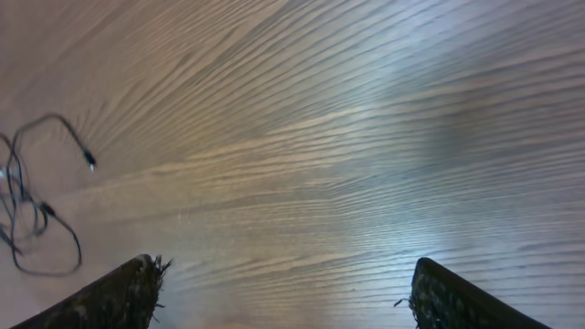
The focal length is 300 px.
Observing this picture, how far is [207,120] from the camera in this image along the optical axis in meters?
0.378

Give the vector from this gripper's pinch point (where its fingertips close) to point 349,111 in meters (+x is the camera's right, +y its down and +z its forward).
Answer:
(0.060, -0.086, 0.203)

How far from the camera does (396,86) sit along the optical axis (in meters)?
0.273

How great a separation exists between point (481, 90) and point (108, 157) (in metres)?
0.524

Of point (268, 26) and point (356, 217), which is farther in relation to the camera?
point (356, 217)

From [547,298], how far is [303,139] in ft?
0.910

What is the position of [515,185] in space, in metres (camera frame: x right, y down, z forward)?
(0.198, 0.019, 0.257)

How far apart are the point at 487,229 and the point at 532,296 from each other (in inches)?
3.08

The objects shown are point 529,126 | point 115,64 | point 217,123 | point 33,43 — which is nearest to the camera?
point 529,126

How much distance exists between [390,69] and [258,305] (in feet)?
1.231

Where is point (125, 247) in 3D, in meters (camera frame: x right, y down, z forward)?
(-0.307, 0.157, 0.550)

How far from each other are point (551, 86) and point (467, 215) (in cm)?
12.6

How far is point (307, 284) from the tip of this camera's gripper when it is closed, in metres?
0.325

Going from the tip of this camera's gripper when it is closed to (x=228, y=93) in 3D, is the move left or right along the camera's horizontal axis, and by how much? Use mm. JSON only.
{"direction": "left", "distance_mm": 73}

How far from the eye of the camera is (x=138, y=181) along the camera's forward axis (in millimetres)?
475

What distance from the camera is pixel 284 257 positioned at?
1.293 ft

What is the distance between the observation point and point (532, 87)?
0.232 meters

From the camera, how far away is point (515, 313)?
6.2cm

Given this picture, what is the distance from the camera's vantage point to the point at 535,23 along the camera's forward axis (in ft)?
0.720

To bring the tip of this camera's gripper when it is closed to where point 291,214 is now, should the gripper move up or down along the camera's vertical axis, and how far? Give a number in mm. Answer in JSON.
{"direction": "down", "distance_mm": 28}

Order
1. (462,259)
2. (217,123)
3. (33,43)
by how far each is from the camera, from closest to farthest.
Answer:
(462,259), (217,123), (33,43)

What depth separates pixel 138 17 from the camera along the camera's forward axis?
372 millimetres

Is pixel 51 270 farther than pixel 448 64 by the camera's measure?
Yes

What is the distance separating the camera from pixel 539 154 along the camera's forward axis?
24.3 centimetres

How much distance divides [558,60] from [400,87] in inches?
4.43

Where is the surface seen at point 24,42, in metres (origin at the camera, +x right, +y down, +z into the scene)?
(-0.440, -0.200, 0.488)
